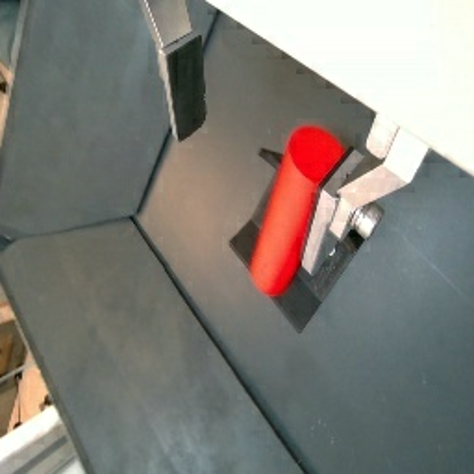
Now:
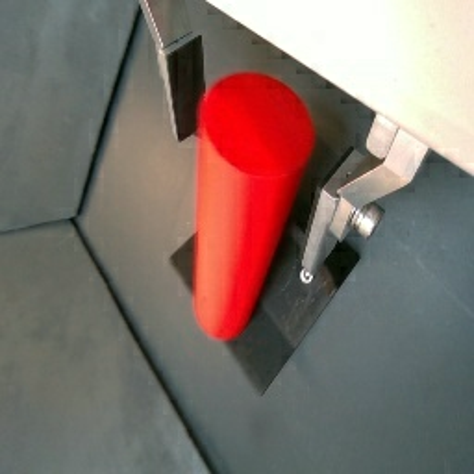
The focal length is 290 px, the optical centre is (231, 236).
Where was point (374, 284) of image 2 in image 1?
[376, 254]
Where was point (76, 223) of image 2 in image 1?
[135, 220]
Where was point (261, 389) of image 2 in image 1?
[299, 329]
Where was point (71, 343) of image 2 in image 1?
[140, 312]
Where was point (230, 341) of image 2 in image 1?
[277, 297]
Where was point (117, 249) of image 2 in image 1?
[174, 239]
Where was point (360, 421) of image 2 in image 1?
[366, 348]
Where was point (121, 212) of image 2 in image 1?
[178, 210]
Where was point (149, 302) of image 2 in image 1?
[202, 279]
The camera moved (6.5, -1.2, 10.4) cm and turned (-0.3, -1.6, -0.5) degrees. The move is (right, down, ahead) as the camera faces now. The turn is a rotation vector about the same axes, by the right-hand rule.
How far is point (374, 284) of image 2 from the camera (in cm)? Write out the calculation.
Same point in image 1: (376, 254)
Lens distortion: small, but non-square pixels can throw off triangulation
Estimated depth ~ 21.0 cm
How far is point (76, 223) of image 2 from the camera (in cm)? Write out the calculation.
Same point in image 1: (135, 220)
Lens distortion: small
With the camera's turn undone = (135, 220) rotated by (0.3, 1.6, 0.5) degrees = (144, 218)
Shift in x = 144 - 76 = 68 px
Pixels from centre = 144 - 231 = -87 px
Depth = (focal length * move right - pixels from centre * move ahead) / shift = (290 * 6.5 - (-87) * 10.4) / 68 = (1885 - (-904.8)) / 68 = 2789.8 / 68 = 41.0 cm
